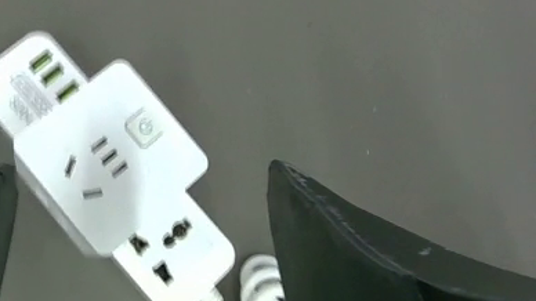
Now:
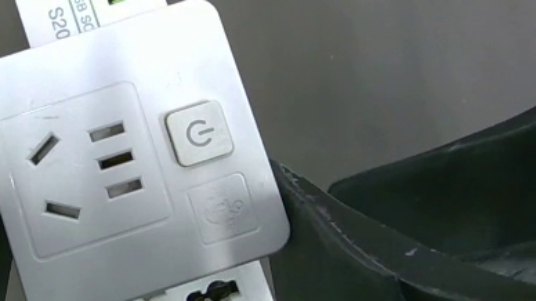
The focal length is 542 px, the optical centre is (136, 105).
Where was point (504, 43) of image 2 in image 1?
[425, 56]
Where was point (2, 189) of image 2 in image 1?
moved
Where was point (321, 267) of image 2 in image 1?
on the gripper
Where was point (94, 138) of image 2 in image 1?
moved
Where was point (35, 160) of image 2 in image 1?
moved
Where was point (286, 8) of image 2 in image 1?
[216, 59]
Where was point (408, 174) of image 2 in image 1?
moved
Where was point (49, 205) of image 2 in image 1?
moved
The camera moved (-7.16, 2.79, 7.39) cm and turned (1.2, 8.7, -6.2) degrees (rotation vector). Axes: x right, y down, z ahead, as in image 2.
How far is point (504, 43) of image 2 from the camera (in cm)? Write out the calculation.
Match in image 1: (425, 56)
Lens distortion: small
With the camera's turn undone = (425, 56) rotated by (-1.2, -8.7, 6.2) degrees = (329, 95)
Parallax in x = 329 - 504 = -175 px
Pixels from centre = 329 - 136 = 193 px
Depth = (focal length × move right - pixels from centre × move ahead) / parallax = (542 × (-7.16) - 193 × 7.39) / (-175) = (-3880.72 - 1426.27) / (-175) = -5306.99 / (-175) = 30.3 cm
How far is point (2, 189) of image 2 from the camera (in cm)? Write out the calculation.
Match in image 1: it moved, so can't triangulate
Depth ≈ 11.6 cm
